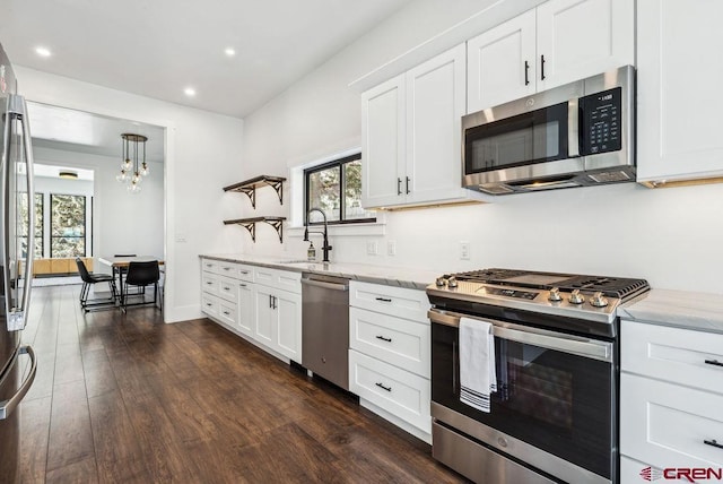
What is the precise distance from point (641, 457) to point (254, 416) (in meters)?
2.00

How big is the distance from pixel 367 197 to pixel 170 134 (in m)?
3.59

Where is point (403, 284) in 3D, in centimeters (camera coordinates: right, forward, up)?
(24, 204, -24)

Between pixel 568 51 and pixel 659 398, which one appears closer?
pixel 659 398

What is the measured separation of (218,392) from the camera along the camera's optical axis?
2668mm

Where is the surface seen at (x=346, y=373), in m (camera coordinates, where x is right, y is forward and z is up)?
(-0.10, 2.50, -0.91)

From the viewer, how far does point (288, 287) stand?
3.08 metres

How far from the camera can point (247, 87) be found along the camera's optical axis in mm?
4410

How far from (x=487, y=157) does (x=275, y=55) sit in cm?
273

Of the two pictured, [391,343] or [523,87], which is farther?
[391,343]

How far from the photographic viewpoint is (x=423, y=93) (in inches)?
89.0

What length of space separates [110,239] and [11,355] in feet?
25.0

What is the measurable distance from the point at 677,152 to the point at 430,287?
1098mm

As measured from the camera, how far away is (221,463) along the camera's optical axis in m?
1.86

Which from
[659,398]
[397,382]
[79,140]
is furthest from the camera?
[79,140]

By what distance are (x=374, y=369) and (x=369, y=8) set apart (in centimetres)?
273

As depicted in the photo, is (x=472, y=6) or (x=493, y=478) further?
(x=472, y=6)

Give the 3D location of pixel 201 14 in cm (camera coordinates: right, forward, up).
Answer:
(-131, 297, 186)

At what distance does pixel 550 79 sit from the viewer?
5.52 feet

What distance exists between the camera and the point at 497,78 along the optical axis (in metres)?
1.88

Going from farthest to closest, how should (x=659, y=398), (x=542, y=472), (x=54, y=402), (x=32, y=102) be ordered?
(x=32, y=102)
(x=54, y=402)
(x=542, y=472)
(x=659, y=398)

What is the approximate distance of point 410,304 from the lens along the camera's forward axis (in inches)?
80.0

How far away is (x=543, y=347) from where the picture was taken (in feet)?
4.58
